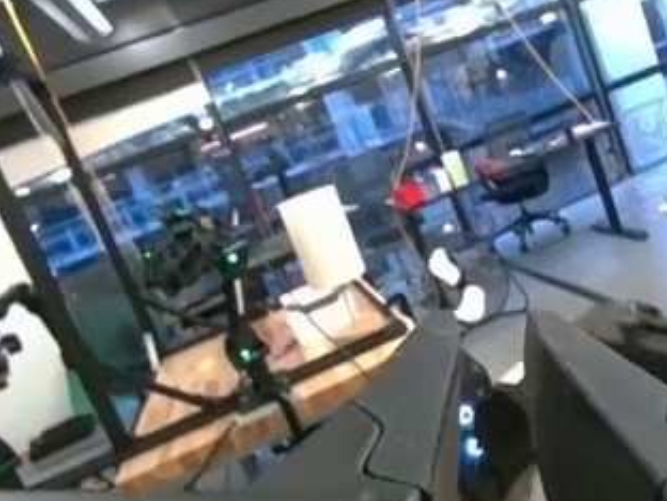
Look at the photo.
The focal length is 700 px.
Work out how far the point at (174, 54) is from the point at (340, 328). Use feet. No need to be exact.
about 12 feet
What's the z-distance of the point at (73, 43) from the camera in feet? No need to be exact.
about 16 feet
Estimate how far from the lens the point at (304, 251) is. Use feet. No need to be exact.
about 6 feet
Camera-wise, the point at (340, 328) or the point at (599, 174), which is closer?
the point at (340, 328)
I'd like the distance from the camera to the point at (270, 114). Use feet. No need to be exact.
about 16 feet
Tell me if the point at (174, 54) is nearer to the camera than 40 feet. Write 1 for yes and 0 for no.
1
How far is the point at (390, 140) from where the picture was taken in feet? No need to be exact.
about 16 feet
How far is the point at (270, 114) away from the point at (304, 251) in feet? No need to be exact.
about 10 feet
